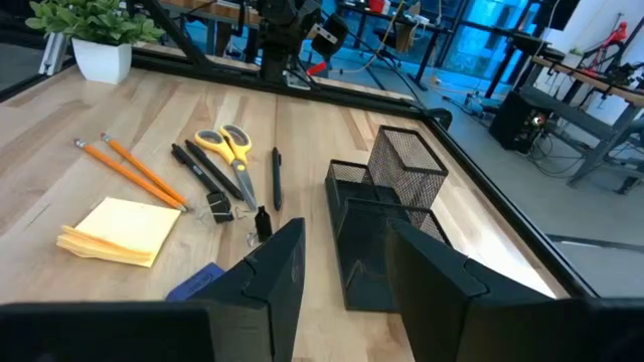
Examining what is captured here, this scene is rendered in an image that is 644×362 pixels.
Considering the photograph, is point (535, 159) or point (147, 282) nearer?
point (147, 282)

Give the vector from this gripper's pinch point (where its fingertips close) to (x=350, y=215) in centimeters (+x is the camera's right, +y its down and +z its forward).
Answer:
(2.2, 2.0, 25.5)

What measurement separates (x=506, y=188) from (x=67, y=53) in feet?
9.71

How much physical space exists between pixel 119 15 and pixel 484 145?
11.929ft

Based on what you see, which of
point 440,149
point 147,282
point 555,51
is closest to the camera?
point 147,282

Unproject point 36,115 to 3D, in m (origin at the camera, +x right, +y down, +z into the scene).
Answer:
(-0.379, -0.087, 0.432)

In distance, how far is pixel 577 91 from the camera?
3.22 m

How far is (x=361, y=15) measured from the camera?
4.41 metres

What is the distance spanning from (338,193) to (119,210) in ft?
0.78

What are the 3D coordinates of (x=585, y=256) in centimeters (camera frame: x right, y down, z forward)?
(173.2, 50.2, 213.2)

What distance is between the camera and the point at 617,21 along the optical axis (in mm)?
3085

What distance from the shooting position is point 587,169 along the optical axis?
2.97m

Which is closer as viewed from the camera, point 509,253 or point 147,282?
point 147,282

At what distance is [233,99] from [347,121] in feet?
0.75

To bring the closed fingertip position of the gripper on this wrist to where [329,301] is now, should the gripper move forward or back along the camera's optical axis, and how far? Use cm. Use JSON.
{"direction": "forward", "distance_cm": 19.1}

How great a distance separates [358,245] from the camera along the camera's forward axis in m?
0.37

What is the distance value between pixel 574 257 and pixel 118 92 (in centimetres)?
258.3

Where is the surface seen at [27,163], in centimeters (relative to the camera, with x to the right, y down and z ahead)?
(-31.9, -1.9, 35.3)

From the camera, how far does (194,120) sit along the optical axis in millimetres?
524

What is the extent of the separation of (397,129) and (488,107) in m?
4.38

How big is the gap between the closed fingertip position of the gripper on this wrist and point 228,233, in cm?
25.6

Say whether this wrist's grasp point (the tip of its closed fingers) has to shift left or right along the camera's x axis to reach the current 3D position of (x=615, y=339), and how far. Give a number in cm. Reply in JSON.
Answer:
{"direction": "right", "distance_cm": 2.2}

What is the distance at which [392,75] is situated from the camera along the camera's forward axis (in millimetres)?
4614

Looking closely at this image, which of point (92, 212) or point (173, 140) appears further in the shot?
point (173, 140)

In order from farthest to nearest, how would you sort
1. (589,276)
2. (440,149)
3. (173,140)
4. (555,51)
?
1. (555,51)
2. (589,276)
3. (440,149)
4. (173,140)

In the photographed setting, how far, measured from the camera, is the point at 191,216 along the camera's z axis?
0.35 metres

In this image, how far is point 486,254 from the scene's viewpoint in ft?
1.35
